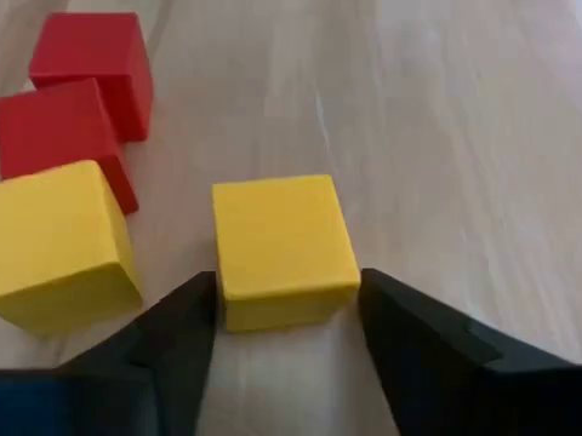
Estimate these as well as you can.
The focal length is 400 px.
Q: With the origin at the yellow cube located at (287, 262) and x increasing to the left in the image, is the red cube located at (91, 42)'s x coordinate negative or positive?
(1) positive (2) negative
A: 1
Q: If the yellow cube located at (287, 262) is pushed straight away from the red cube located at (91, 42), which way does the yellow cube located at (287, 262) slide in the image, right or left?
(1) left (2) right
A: 2
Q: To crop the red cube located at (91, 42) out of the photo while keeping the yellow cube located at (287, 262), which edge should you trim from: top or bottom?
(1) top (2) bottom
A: 1
